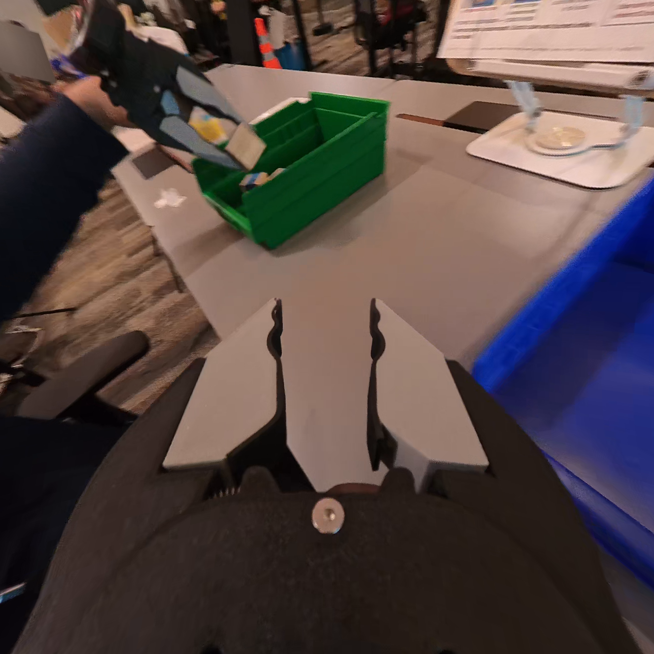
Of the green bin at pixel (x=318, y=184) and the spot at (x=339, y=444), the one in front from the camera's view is the spot at (x=339, y=444).
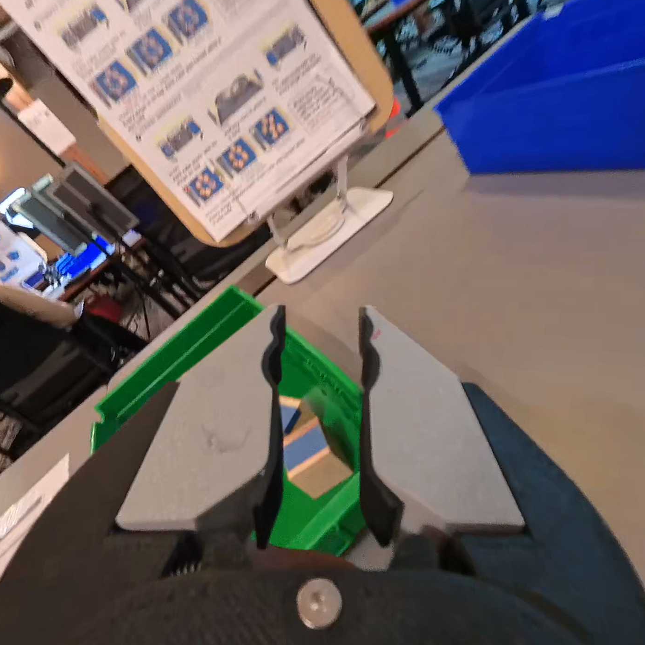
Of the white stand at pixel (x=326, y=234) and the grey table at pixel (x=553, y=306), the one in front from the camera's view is the grey table.
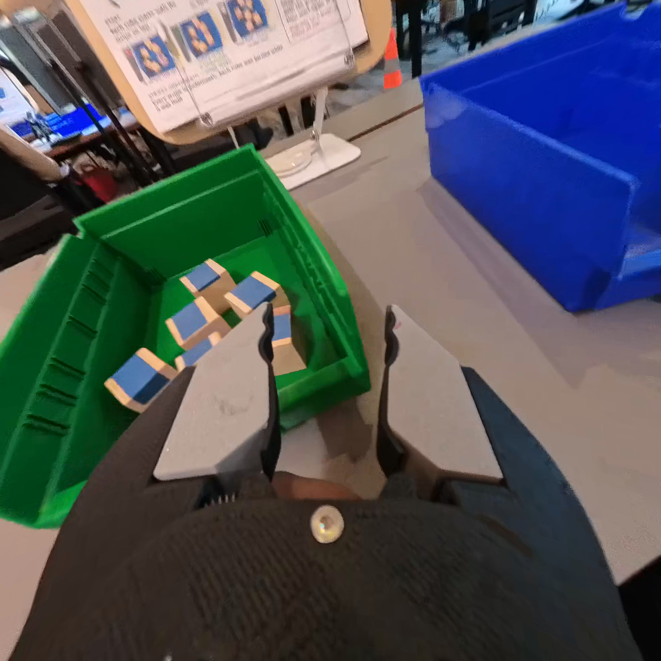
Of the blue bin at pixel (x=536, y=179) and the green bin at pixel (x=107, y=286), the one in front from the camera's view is the blue bin.
